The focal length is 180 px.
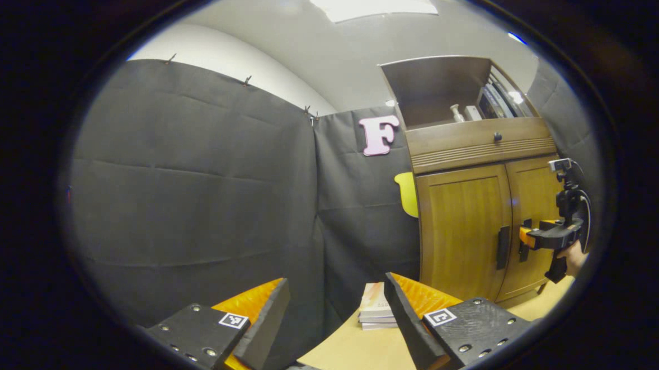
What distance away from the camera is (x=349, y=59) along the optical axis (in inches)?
70.92

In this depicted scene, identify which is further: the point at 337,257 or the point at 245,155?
the point at 337,257

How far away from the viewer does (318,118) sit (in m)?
1.417

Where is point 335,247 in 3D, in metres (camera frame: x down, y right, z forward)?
(0.453, 0.036, 1.081)

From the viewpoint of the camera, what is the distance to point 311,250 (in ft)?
3.305

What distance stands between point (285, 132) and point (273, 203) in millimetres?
552

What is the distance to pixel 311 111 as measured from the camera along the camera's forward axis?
58.84 inches

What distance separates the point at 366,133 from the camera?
4.106 ft

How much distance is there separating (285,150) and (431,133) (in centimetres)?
84.6

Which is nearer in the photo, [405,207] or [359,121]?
[405,207]

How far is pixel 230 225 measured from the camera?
656 mm

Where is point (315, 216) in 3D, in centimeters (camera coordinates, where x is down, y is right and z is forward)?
(22.8, -8.9, 113.8)

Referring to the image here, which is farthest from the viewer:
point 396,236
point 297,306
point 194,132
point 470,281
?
point 396,236

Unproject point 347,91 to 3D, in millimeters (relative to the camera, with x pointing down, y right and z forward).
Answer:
(-1676, 266, 2470)

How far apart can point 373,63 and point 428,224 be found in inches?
96.49

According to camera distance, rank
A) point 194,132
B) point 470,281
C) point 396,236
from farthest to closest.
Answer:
point 396,236 → point 194,132 → point 470,281

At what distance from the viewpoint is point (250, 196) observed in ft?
2.575

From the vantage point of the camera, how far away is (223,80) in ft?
2.438

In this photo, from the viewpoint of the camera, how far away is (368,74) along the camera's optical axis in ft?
6.736

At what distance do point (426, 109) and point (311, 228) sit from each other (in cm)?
105.7

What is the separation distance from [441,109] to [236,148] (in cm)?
110.9

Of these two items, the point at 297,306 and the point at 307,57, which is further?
the point at 307,57

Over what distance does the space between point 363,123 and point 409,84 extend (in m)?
0.583
